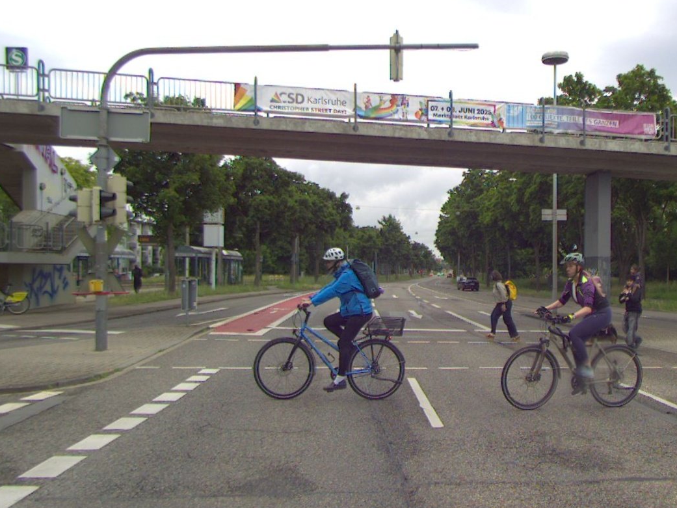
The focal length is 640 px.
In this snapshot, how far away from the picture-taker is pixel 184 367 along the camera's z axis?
9.79 meters

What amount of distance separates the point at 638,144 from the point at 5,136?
1936cm

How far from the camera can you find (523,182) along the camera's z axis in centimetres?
4661

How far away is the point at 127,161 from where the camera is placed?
32850 mm

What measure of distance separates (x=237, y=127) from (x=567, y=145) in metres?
10.1

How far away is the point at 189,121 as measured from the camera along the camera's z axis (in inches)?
751

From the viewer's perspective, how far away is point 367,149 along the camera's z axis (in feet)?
65.9

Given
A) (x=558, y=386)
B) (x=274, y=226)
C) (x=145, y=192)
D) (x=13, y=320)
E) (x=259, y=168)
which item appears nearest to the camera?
(x=558, y=386)

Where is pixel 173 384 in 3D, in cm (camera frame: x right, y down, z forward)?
(-204, 158, 840)

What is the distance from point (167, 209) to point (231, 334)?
20.7 m

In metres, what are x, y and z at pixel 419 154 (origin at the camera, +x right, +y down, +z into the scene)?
(2.60, -3.04, 20.27)

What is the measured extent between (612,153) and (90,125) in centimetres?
1544

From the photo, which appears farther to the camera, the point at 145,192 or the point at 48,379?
the point at 145,192

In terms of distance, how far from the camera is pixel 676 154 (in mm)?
19776

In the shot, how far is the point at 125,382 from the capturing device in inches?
337

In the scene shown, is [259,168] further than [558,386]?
Yes

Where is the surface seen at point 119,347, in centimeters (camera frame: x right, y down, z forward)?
(-383, 160, 1197)

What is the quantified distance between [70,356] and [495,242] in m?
65.3

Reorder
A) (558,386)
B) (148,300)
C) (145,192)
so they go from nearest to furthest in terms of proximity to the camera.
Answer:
(558,386) < (148,300) < (145,192)

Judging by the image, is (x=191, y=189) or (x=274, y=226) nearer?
(x=191, y=189)

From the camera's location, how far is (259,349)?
1185cm

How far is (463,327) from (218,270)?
3453 cm

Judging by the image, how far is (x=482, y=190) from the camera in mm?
67139
